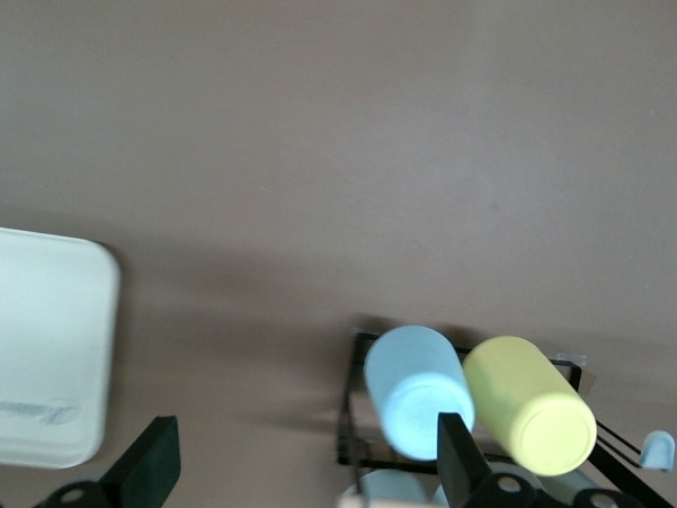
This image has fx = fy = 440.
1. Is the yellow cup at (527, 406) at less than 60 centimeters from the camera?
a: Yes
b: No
a
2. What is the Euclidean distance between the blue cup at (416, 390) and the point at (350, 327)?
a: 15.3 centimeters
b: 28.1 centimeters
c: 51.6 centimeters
a
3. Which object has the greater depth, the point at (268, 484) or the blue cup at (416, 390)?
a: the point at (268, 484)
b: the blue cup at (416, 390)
a
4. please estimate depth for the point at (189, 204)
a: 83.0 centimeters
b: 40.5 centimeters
b
